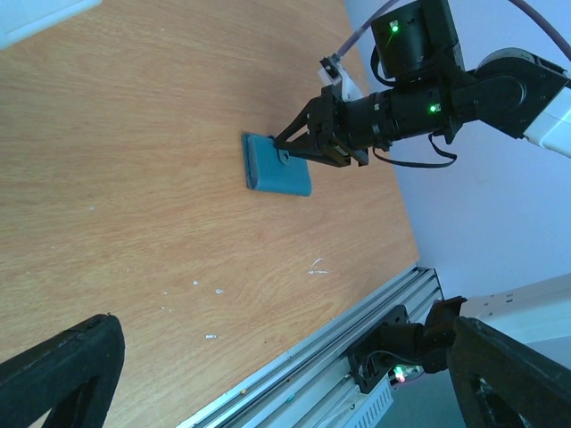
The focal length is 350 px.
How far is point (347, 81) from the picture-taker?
417 mm

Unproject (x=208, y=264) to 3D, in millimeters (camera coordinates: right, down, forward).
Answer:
(-78, 55, 365)

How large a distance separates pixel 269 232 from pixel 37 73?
282 millimetres

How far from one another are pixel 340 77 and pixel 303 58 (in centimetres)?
21.9

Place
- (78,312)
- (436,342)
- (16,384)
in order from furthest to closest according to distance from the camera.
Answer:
1. (436,342)
2. (78,312)
3. (16,384)

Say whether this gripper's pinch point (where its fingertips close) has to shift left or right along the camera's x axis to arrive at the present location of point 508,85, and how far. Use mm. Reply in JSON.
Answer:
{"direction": "right", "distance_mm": 189}

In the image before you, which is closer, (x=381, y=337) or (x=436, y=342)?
(x=436, y=342)

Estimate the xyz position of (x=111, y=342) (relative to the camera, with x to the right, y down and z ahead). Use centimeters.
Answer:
(-4.4, 3.4, 8.9)

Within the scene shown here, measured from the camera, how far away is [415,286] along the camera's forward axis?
2.369 feet

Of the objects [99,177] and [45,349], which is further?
[99,177]

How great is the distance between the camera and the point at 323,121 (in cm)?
37.8

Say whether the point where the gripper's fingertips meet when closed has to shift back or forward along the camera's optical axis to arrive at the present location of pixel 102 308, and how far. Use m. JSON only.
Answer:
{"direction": "forward", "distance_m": 0.185}

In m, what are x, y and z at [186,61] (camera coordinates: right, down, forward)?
(-0.113, -0.176, 0.409)

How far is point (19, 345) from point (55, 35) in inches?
10.13

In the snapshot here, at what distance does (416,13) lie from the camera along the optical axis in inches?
12.27

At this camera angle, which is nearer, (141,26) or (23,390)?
(23,390)

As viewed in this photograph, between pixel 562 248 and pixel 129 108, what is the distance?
29.78 inches

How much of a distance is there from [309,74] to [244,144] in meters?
0.245

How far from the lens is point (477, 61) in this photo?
2.257 ft

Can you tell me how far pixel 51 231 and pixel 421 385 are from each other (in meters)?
0.638

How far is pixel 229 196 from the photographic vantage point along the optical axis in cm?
40.9

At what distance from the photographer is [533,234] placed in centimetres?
67.0

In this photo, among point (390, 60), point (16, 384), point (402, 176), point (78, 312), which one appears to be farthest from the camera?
point (402, 176)

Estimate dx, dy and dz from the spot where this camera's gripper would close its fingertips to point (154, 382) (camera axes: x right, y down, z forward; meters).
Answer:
(-0.110, 0.113, 0.201)

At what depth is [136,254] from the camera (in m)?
0.312

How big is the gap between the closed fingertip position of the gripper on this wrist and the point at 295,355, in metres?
0.362

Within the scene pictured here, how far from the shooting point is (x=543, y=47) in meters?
0.623
